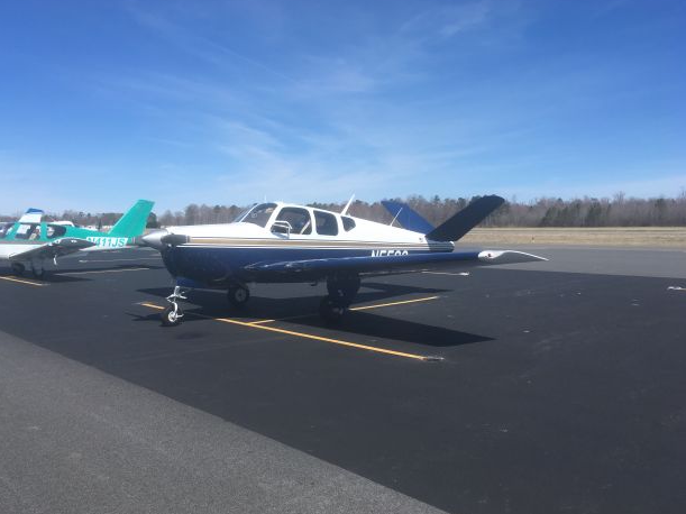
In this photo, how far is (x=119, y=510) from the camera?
10.6 ft

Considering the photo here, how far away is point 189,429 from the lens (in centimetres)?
457

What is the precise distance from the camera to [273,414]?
497 centimetres

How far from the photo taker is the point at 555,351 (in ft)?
24.7

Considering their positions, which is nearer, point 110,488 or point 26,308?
point 110,488

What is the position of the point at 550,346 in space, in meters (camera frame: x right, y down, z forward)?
(3.19, 1.37, 7.90)

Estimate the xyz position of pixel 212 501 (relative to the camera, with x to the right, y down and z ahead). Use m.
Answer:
(-0.85, 1.59, 3.33)

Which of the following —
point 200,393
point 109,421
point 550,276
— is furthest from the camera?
point 550,276

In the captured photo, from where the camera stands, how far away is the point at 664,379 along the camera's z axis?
20.2ft

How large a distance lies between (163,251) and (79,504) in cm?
649

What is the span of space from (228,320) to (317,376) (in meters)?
4.19

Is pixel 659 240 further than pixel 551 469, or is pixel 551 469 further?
pixel 659 240

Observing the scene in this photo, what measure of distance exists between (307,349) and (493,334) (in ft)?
10.6

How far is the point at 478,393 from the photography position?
222 inches

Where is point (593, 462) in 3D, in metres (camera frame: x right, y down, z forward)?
(1.92, 1.58, 3.96)

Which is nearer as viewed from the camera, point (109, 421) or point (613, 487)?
point (613, 487)

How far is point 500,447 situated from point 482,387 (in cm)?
161

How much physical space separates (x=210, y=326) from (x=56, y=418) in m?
4.70

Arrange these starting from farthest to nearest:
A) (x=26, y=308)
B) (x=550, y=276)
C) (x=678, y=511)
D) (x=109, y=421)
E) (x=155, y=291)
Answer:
(x=550, y=276) → (x=155, y=291) → (x=26, y=308) → (x=109, y=421) → (x=678, y=511)

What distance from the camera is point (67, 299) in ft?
42.3

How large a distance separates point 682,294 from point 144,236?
43.1 ft

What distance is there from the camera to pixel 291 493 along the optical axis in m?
3.46

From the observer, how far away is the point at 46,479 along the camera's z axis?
359cm
